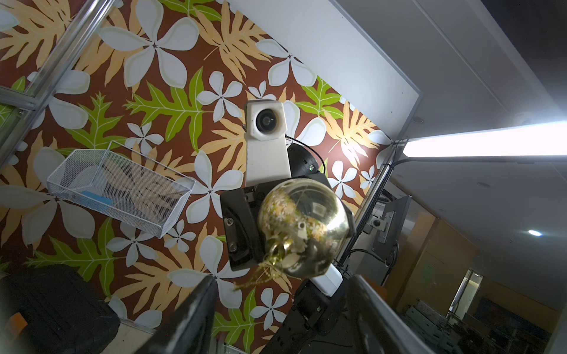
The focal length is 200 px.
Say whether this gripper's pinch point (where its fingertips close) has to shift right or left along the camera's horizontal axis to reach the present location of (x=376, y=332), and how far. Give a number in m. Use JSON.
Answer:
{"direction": "right", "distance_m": 0.033}

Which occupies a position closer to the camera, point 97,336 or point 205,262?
point 97,336

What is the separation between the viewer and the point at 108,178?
1.944ft

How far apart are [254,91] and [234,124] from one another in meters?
0.12

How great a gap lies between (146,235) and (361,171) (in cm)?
77.6

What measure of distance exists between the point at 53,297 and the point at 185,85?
594 mm

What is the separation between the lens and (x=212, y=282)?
0.293 feet

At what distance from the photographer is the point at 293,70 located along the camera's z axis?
0.69 meters

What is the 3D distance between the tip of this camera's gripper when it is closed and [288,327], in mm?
446

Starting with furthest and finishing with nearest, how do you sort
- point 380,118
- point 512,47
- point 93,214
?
point 512,47 → point 380,118 → point 93,214

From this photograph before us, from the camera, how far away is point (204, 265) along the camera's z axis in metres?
0.67

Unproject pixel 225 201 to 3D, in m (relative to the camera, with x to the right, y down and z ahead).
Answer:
(-0.048, 0.021, 0.167)

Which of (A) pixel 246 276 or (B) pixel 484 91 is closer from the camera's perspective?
(A) pixel 246 276

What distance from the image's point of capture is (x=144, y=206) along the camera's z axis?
61.7cm

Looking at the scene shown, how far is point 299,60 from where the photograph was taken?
694 millimetres

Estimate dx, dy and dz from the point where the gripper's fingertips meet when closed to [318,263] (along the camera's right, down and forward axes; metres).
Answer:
(0.020, -0.004, 0.016)

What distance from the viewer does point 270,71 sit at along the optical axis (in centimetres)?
67.1

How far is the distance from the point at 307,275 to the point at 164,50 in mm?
740

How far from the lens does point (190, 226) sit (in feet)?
2.13

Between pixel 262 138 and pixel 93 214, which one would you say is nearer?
pixel 262 138

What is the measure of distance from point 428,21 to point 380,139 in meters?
1.24

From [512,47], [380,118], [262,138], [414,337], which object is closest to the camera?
[414,337]

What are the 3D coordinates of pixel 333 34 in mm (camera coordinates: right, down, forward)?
(187, -481, 723)

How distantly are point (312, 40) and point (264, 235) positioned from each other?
76.7 cm

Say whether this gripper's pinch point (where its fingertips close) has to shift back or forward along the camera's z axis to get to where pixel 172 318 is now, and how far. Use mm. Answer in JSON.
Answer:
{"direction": "back", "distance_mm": 27}

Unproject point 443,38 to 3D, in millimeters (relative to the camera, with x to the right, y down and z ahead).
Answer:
(1160, -921, 1421)

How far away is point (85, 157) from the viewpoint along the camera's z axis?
1.688 feet
